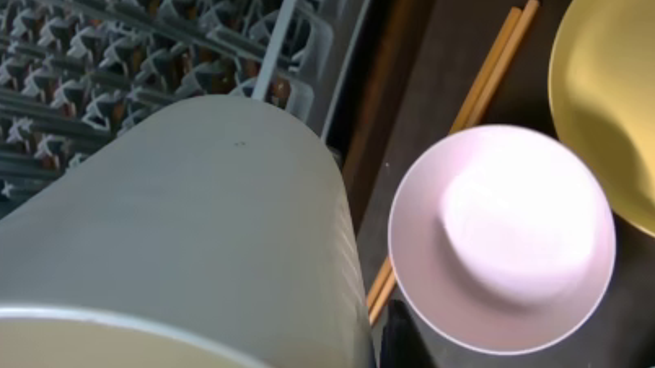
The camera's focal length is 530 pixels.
Q1. Who's closer to the camera, point (628,337) or point (90,54)? Answer in JSON.
A1. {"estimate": "point (628,337)"}

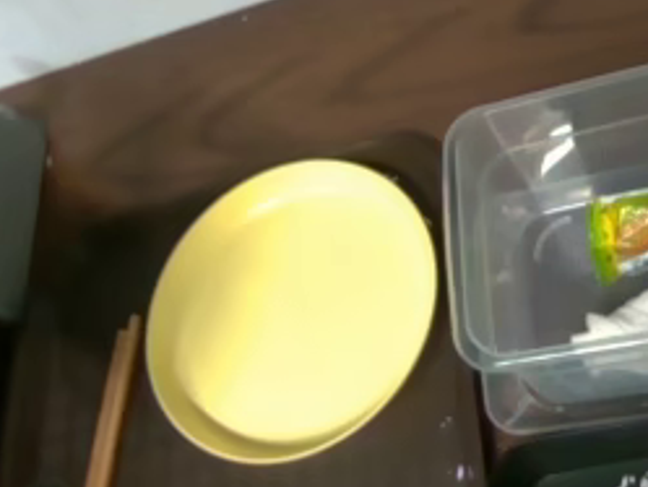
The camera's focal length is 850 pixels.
Q2. Who's closer to the camera, point (540,446) or point (389,27)? Answer in JSON.
A2. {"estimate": "point (540,446)"}

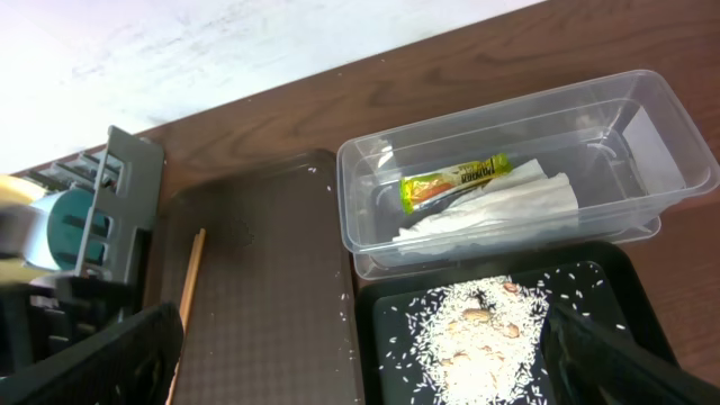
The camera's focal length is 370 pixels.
Q3. Who's closer to the camera, point (270,122) or point (234,279)? Answer in JSON.
A3. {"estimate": "point (234,279)"}

